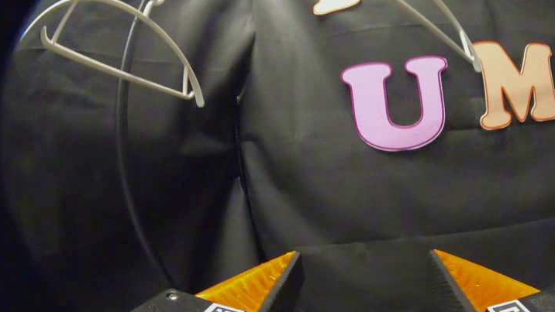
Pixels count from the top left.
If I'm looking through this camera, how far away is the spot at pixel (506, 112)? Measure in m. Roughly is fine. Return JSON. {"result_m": 0.44}
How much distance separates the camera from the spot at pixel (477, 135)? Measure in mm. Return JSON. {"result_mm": 489}
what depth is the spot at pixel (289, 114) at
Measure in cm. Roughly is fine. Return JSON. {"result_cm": 69}
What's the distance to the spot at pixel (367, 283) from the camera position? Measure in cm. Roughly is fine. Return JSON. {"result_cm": 62}
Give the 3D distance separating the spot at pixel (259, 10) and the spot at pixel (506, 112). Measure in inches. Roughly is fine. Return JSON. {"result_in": 35}
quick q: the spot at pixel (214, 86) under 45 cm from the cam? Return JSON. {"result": false}
